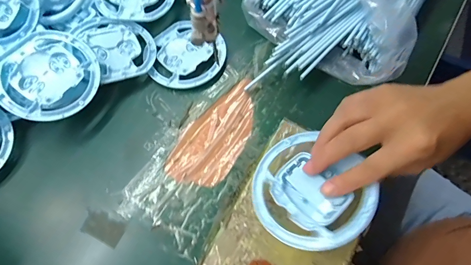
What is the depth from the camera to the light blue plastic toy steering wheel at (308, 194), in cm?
27.7
